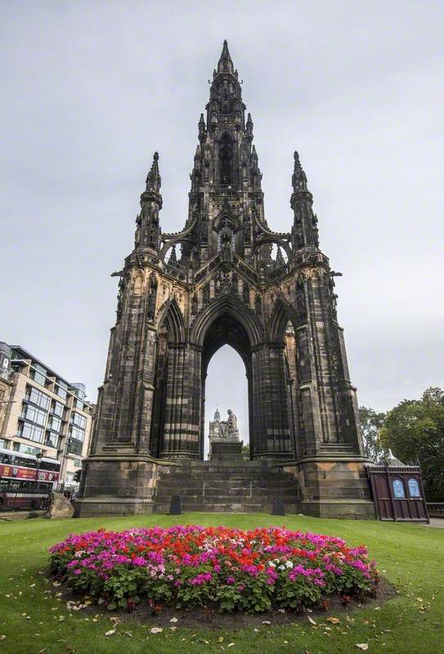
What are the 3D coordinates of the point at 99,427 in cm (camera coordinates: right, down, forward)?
(-629, 518, 1912)

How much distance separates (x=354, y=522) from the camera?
593 inches

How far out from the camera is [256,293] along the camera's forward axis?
26.7 m

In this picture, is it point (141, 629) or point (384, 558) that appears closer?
point (141, 629)

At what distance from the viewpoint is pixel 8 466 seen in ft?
90.4

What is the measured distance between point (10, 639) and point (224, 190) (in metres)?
33.0

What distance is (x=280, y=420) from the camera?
77.2 feet

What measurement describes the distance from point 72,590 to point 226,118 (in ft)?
136

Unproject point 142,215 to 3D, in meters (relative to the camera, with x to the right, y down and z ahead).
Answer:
(-5.31, -7.47, 24.97)

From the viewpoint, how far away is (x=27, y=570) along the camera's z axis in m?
7.28

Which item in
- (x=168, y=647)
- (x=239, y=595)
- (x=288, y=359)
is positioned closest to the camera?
(x=168, y=647)

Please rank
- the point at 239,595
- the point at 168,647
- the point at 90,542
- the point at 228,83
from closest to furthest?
the point at 168,647, the point at 239,595, the point at 90,542, the point at 228,83

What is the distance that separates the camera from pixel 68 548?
6.88 meters

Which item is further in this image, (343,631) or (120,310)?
(120,310)

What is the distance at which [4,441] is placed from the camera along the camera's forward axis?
47438 millimetres

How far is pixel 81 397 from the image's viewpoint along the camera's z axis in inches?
2945

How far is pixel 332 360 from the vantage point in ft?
67.8

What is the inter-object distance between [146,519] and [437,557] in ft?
32.7

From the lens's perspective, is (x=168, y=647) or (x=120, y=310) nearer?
(x=168, y=647)

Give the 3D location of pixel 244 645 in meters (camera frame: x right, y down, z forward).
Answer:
(0.26, 3.67, 4.30)

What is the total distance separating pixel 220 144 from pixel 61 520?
114ft

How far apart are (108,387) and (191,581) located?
15701 mm

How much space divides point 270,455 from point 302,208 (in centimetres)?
1615
